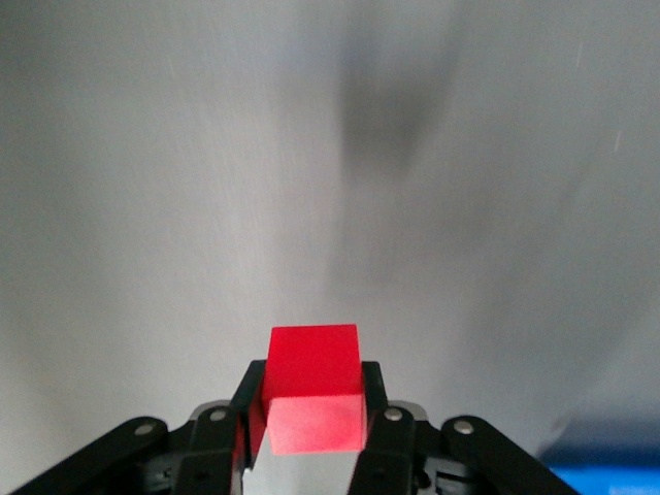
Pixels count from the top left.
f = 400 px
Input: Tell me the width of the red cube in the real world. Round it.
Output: around 3 cm
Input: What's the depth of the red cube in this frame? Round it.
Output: around 13 cm
